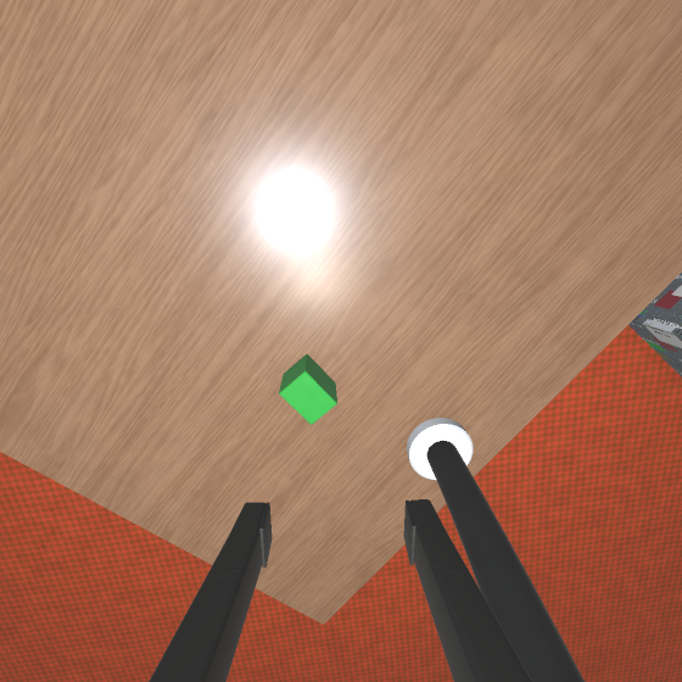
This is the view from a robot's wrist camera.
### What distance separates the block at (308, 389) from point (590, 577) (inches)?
~74 in

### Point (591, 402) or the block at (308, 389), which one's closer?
the block at (308, 389)

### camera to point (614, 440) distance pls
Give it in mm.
~1439 mm

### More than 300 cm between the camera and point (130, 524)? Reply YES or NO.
NO

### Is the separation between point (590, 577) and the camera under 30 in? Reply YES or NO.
NO

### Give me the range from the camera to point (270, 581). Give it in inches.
~24 in

